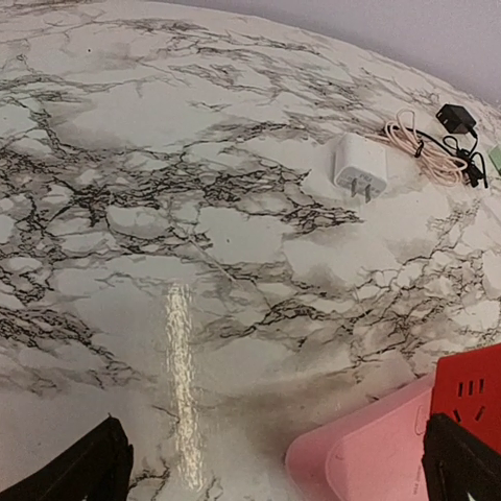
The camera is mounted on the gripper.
Should the gripper move down or up in the image if it needs to close in on the black adapter located at (x=455, y=117)? up
Which way must the white charger located at (x=360, y=172) move to reach the black adapter located at (x=455, y=117), left or right? right
hey, quick one: if someone slid the white charger located at (x=360, y=172) over to the black adapter located at (x=455, y=117), would it be getting closer to the camera or farther from it? farther
